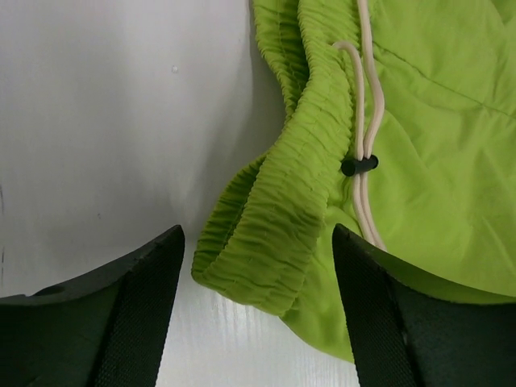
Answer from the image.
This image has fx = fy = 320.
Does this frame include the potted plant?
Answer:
No
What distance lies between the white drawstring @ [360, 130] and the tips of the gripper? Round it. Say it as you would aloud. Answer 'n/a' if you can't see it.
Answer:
Seven centimetres
